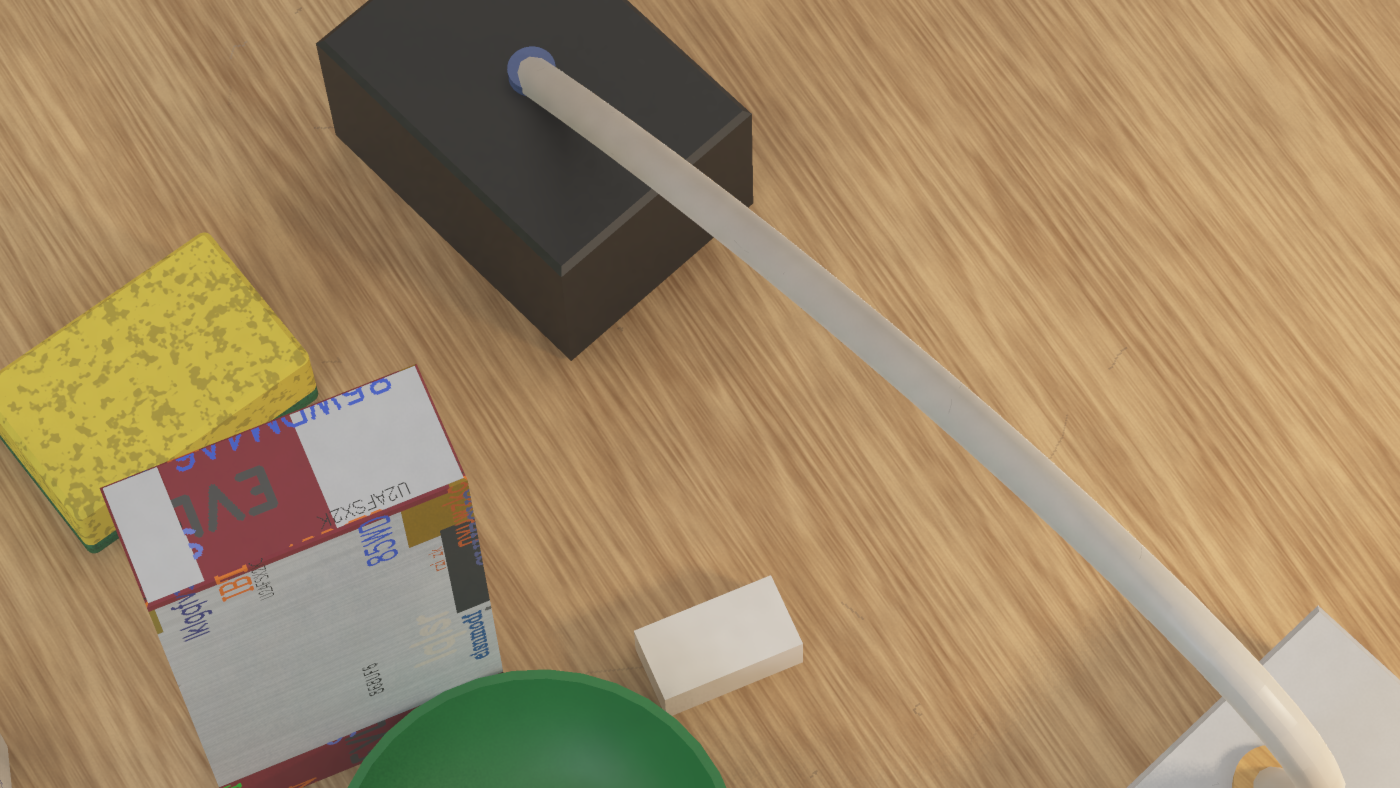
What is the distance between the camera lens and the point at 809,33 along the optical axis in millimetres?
1350

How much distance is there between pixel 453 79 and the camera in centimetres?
127.0

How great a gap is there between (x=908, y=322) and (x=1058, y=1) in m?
0.129

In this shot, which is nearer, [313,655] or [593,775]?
[313,655]

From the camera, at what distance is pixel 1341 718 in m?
1.196

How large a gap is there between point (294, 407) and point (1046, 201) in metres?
0.253

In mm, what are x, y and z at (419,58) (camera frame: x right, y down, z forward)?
(-88, -105, 1273)

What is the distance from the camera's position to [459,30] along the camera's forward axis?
4.191 feet

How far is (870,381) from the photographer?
4.258 feet

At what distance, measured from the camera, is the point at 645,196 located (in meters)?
1.253

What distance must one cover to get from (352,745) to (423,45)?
22.1 centimetres

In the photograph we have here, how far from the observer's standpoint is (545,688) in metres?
1.227

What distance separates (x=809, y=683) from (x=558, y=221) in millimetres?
162

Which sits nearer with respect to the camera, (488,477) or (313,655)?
(313,655)

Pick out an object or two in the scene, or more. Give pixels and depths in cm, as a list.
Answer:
- sponge (149, 382): 126.8 cm

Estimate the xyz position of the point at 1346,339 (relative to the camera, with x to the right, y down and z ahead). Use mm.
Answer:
(207, -17, 1301)

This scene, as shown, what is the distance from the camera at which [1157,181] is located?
4.347 ft
